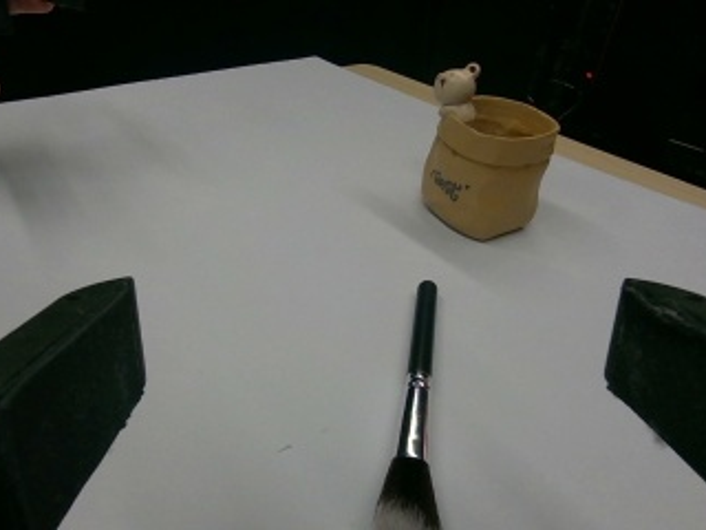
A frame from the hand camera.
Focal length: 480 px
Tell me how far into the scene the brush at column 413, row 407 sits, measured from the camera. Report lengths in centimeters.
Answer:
21.3 centimeters
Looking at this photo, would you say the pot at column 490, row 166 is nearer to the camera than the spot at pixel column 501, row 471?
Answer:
no
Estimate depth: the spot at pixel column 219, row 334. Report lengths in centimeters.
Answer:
25.6 centimeters
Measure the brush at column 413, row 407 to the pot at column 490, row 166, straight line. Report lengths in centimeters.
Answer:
16.6 centimeters
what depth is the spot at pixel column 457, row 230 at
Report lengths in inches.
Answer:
13.8 inches
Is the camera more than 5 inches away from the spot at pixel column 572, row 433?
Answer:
yes
